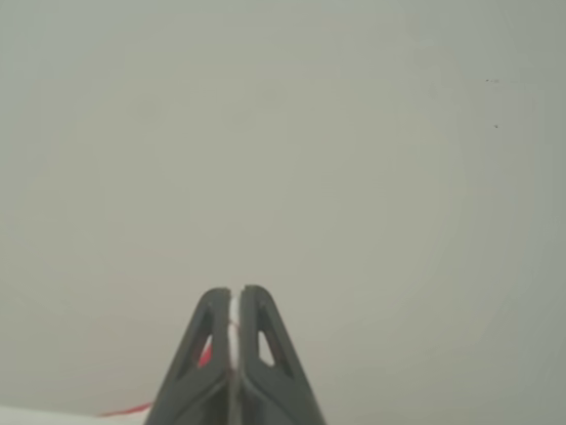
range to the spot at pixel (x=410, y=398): 13.7 inches
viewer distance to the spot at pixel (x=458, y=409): 13.5 inches
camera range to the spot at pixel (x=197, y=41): 15.2 inches
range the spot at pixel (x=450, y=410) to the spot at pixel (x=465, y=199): 5.8 inches
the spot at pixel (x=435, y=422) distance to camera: 13.6 inches
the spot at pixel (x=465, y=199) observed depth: 13.7 inches
